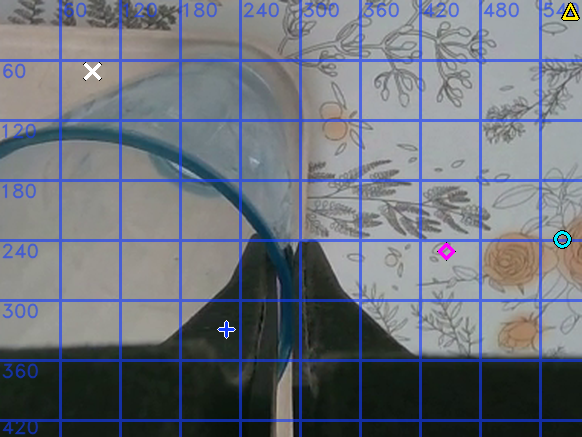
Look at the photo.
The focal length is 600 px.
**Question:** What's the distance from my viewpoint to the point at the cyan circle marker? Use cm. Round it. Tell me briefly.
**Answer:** 28 cm.

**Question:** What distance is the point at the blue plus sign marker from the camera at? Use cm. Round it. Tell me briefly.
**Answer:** About 9 cm.

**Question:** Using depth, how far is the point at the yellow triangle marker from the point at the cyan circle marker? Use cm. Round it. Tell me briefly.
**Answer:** roughly 10 cm

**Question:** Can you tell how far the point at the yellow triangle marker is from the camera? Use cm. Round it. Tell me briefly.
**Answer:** About 25 cm.

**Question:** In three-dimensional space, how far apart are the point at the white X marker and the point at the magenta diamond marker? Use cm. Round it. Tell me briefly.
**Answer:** Estimated: 18 cm.

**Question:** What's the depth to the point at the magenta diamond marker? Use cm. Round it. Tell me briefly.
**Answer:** Around 28 cm.

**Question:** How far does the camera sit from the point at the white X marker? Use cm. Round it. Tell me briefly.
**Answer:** Somewhere near 25 cm.

